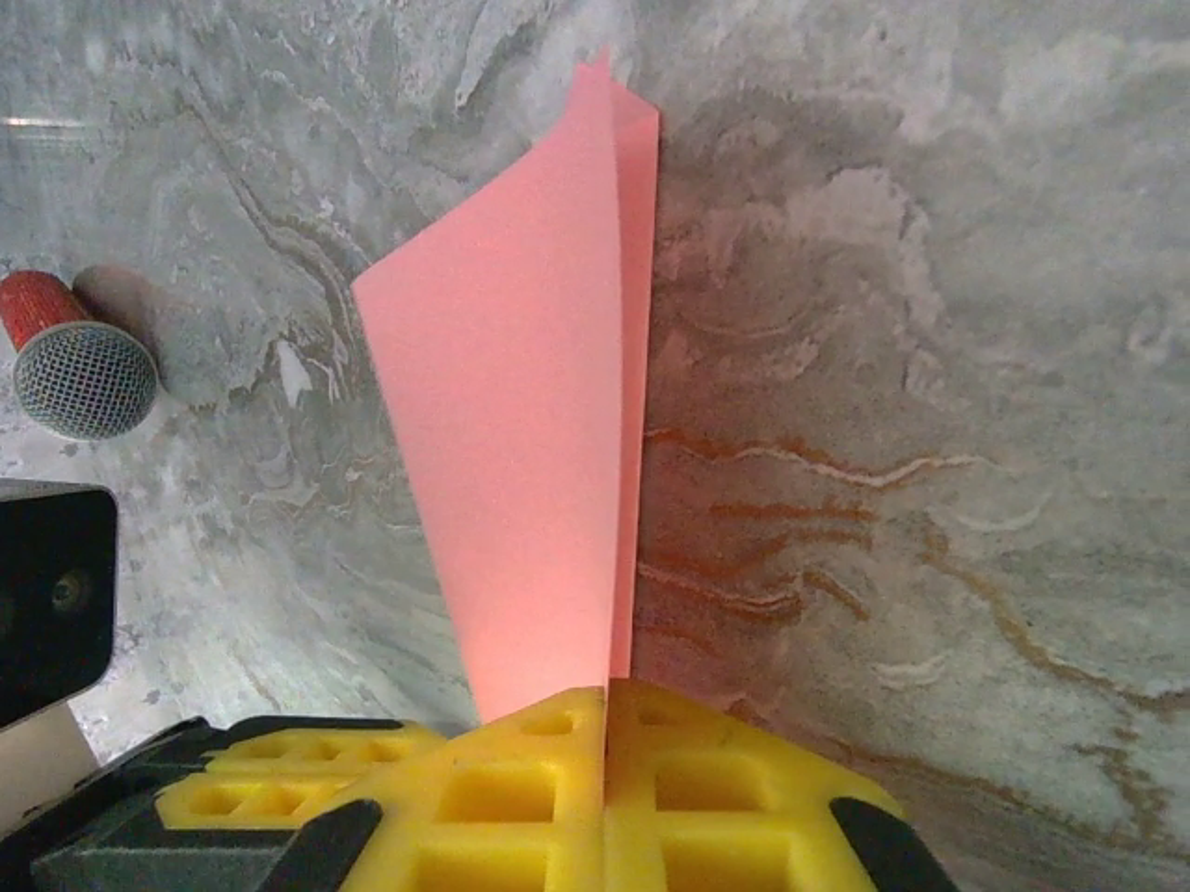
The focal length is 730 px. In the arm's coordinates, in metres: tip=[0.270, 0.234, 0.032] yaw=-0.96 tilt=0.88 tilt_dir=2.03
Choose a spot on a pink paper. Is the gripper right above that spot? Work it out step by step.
Pink paper: at (506, 320)
Spot straight below the gripper: (695, 669)
Error right in the picture ≈ -0.035 m
Error up in the picture ≈ 0.046 m
Picture right, in the arm's axes = (cos(yaw), sin(yaw)) = (cos(-0.96), sin(-0.96)) = (0.574, -0.819)
Picture up, in the arm's axes = (-sin(yaw), cos(yaw)) = (0.819, 0.574)
Move = error right × picture right + error up × picture up = -0.035 × (0.574, -0.819) + 0.046 × (0.819, 0.574) = (0.018, 0.055) m
Target = tip + move = (0.270, 0.234) + (0.018, 0.055) = (0.288, 0.289) m
Distance to move = √(0.018² + 0.055²) = 0.058 m
Lined up (within 0.02 m)? 0.058 ≥ 0.02, so no
